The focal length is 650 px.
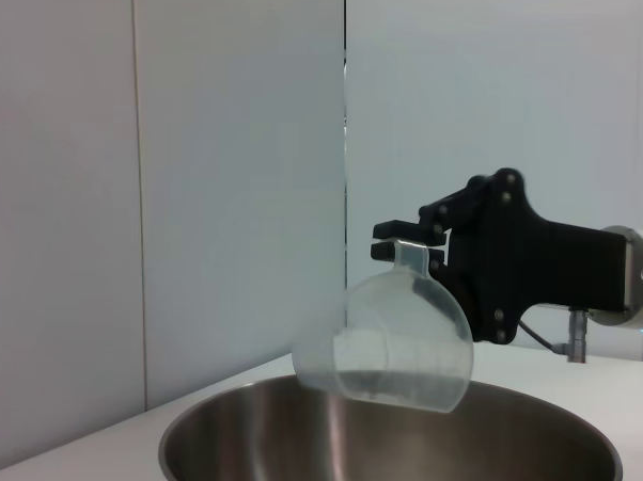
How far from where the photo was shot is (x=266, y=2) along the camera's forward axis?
782mm

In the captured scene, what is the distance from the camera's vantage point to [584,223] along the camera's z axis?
0.806 metres

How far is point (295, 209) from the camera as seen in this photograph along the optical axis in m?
0.853

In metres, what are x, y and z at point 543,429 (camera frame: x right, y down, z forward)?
(0.117, 0.100, 0.348)

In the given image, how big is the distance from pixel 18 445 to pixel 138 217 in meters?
0.222

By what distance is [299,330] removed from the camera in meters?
0.870

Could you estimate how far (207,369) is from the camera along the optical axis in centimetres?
71.4

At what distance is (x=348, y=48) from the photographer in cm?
94.7

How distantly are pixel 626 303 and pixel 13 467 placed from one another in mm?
449

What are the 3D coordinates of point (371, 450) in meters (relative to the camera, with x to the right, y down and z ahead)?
(0.030, 0.129, 0.400)

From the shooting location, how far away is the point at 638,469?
49.0 centimetres

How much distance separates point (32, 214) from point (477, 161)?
56.2 centimetres

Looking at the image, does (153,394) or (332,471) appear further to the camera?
(153,394)

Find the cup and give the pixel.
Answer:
[388, 343]

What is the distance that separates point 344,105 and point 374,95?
0.047 meters

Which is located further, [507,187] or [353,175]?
[353,175]

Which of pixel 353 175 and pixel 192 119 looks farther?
pixel 353 175

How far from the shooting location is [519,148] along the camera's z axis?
837mm
